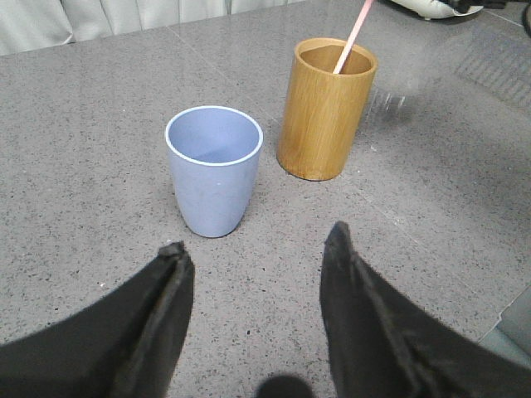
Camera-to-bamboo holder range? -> Depth: 38.4 cm.
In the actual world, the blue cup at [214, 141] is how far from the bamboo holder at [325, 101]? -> approx 11.1 cm
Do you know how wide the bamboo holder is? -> That'd be about 7.6 cm.
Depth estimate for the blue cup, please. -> I'd estimate 37.4 cm.
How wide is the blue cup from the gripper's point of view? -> That'd be about 6.9 cm.
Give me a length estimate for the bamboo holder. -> It's about 15.0 cm long.
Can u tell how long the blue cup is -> That's around 11.7 cm.
